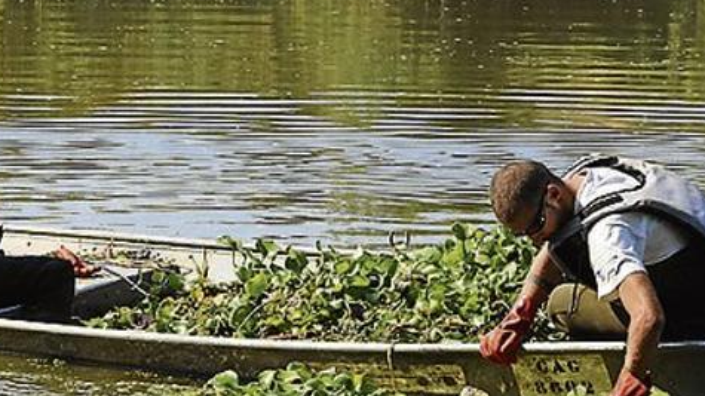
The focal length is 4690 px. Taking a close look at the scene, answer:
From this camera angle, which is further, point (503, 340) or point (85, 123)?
point (85, 123)

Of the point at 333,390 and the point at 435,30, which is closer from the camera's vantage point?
the point at 333,390

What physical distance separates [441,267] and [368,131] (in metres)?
13.4

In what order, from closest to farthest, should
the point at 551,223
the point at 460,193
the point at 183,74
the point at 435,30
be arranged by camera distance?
the point at 551,223
the point at 460,193
the point at 183,74
the point at 435,30

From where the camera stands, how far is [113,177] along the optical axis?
92.7ft

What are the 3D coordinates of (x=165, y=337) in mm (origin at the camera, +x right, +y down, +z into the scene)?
(-723, 539, 18129)

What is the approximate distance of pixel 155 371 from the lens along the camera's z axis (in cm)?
1860

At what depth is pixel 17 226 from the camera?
2272cm

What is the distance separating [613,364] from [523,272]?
221 centimetres

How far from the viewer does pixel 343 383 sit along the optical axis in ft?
53.9

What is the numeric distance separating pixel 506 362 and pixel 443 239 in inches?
297

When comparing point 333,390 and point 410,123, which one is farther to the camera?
point 410,123

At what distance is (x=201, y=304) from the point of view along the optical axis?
19.7 metres

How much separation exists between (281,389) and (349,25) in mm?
31654

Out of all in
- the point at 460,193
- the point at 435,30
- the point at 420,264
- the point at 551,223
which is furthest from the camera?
the point at 435,30

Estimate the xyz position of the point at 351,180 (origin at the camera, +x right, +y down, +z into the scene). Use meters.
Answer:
(-0.01, -0.11, 28.07)

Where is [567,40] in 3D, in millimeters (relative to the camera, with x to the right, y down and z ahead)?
(2051, -1500, 44805)

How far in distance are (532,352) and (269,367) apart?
5.10 feet

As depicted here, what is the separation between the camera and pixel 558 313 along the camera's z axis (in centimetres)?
1696

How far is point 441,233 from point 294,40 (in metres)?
19.7

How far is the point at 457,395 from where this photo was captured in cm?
1712

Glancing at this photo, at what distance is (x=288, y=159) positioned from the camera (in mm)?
29639

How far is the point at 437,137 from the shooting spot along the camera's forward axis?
3158 cm
